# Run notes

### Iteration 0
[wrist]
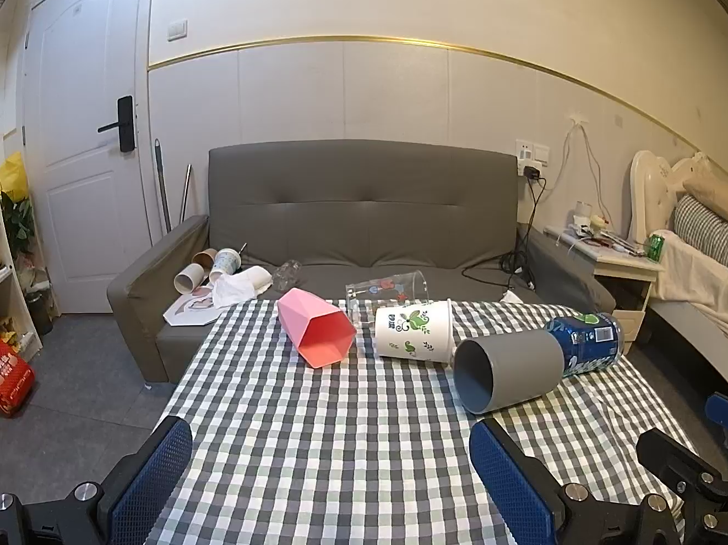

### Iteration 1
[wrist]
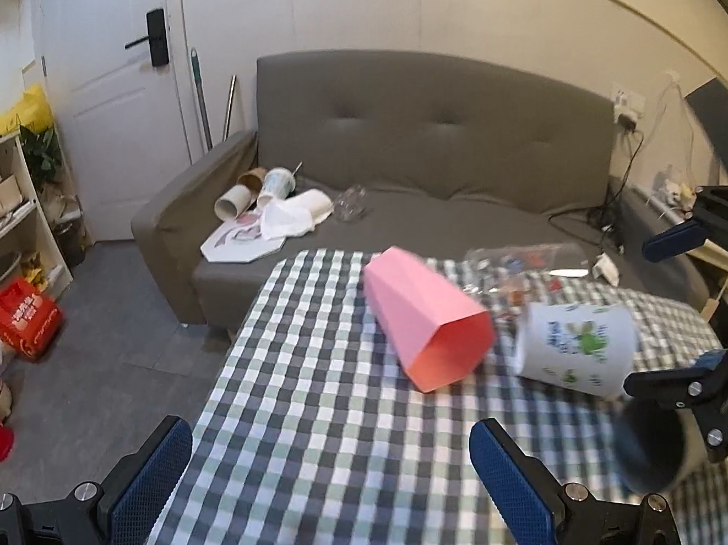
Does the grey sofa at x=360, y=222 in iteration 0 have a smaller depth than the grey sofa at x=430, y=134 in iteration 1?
Nope.
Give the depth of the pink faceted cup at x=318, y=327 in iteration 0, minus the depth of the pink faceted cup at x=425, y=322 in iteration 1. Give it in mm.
160 millimeters.
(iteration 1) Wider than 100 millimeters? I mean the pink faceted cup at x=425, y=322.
Nope.
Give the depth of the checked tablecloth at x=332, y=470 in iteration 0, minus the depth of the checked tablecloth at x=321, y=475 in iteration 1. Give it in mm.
70 millimeters.
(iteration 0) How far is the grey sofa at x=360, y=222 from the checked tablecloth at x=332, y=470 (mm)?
1026 millimeters.
